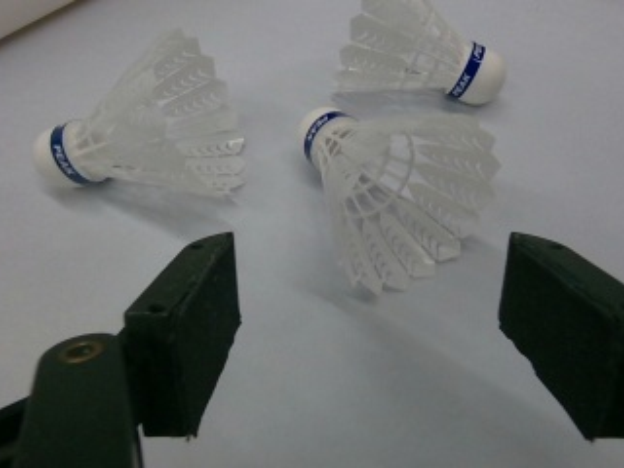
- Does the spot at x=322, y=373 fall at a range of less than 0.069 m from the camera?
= No
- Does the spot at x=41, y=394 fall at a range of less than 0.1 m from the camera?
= Yes
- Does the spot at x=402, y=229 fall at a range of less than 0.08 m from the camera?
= No
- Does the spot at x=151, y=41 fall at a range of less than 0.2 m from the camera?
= No
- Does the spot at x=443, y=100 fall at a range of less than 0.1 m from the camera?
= No
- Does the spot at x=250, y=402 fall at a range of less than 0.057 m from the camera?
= No
